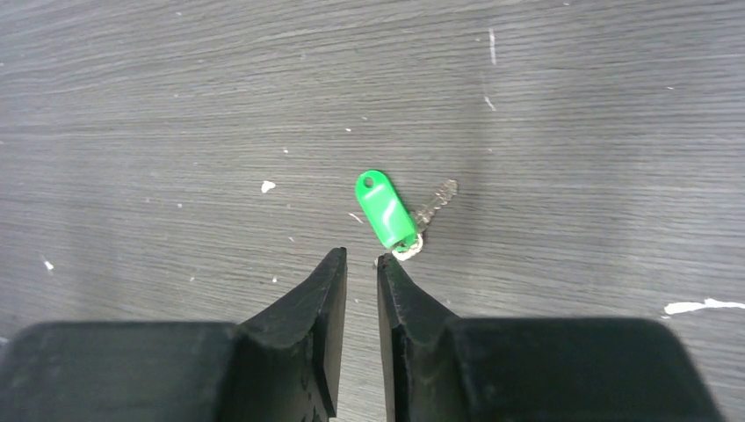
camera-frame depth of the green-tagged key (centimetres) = 20.7
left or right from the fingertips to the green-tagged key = right
